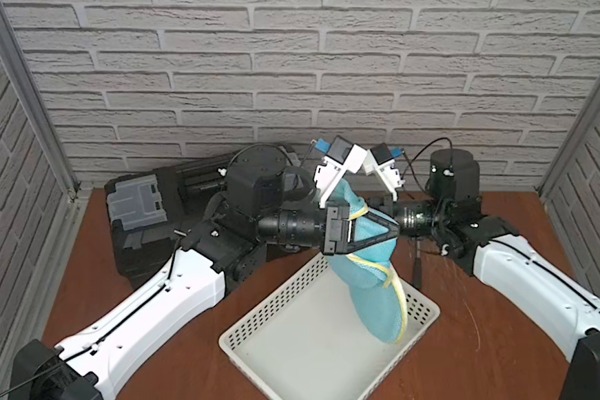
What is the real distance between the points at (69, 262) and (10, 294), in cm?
13.1
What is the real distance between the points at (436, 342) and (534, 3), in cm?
65.7
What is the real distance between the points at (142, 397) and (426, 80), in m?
0.841
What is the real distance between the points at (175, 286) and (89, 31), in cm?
67.6
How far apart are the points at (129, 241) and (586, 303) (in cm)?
71.6
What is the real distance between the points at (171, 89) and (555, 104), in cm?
83.0
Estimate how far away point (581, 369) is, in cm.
48.4
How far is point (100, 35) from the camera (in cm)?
96.6
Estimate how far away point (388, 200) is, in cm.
71.2
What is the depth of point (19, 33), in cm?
96.0
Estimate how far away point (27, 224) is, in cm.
107.9
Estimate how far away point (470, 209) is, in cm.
69.3
